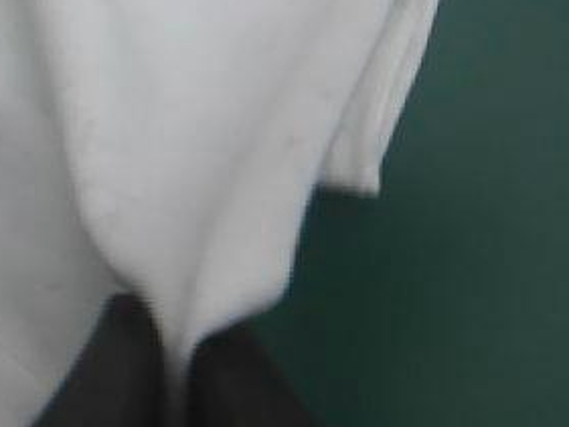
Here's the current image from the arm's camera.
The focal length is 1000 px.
Pixel [476, 359] is at a depth of 0.224 m.
Pixel [523, 114] is at a depth of 0.217 m.
Pixel [422, 355] is at a depth of 0.223 m.
Pixel [507, 19] is at a depth of 0.215 m.
Pixel [454, 120] is at a depth of 0.217 m.
Pixel [440, 330] is at a depth of 0.223 m.
The Euclidean distance from pixel [507, 19] to pixel [476, 359] measures 0.072 m.
The direct distance between pixel [523, 114] and pixel [454, 120] works out to 0.014 m.
